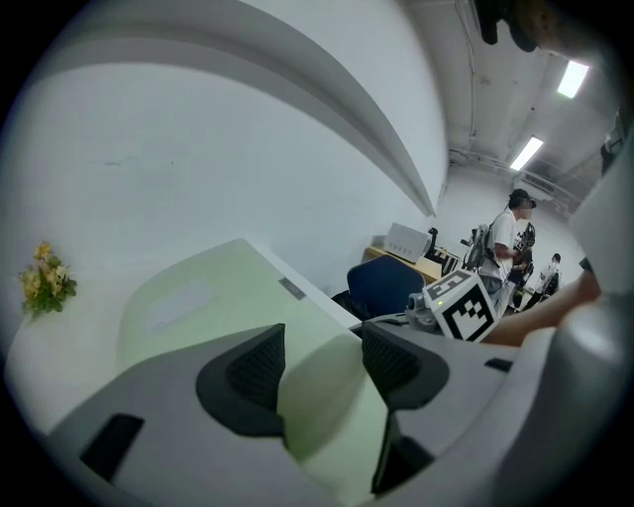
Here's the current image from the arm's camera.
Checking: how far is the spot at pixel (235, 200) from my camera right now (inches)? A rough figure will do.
About 17 in
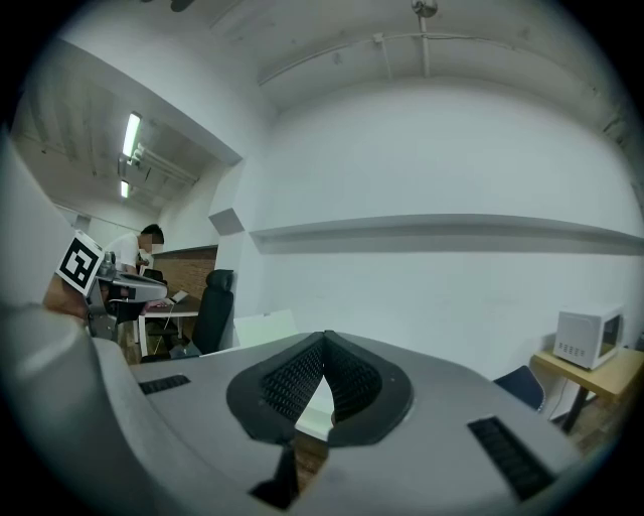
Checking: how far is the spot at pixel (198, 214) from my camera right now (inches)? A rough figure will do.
About 71 in
